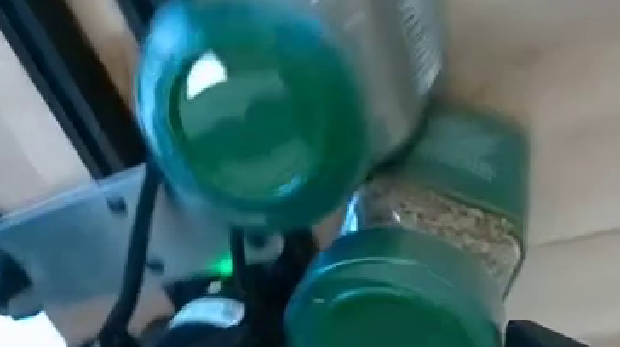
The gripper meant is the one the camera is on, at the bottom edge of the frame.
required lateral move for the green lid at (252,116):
Left.
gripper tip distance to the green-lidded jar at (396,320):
0.007 m.
